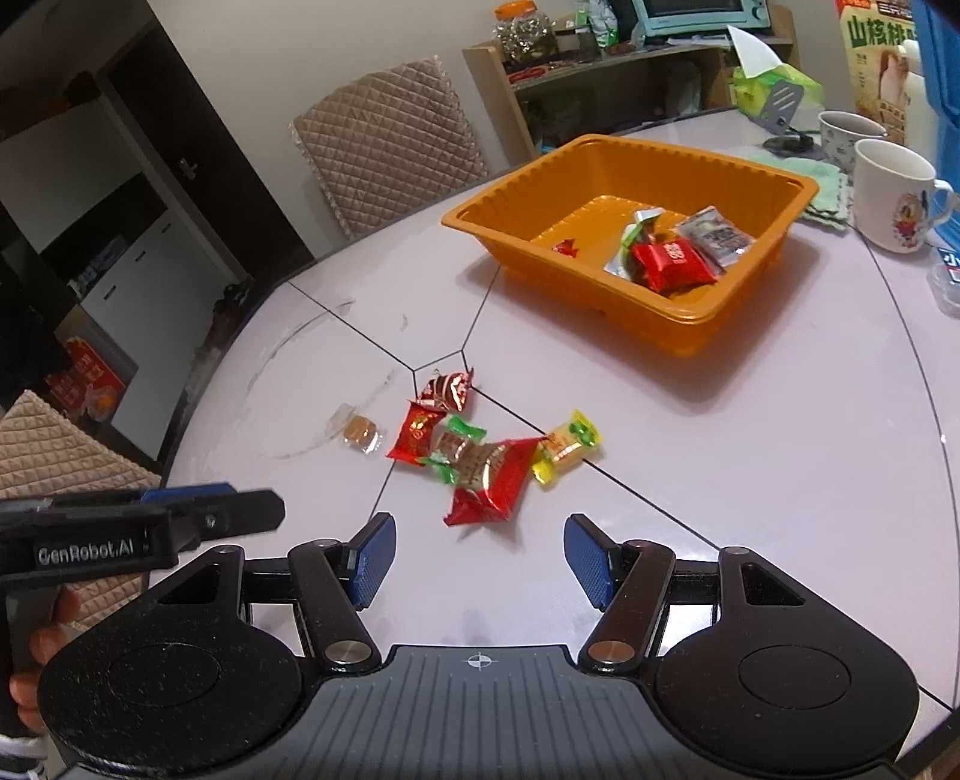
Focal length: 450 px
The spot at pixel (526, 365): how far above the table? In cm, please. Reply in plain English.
Its height is 0.0 centimeters.
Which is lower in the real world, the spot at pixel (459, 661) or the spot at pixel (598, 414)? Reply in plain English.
It's the spot at pixel (598, 414).
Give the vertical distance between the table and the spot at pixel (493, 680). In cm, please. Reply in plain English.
It's 17.5 centimeters up.
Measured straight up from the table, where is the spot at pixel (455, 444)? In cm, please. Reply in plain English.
Its height is 1.7 centimeters.
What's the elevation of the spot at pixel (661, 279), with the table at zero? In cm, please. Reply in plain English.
Its height is 2.5 centimeters.
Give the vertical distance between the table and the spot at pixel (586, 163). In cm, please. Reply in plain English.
It's 4.3 centimeters up.
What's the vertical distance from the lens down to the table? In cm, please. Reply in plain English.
The camera is at 23.4 centimeters.
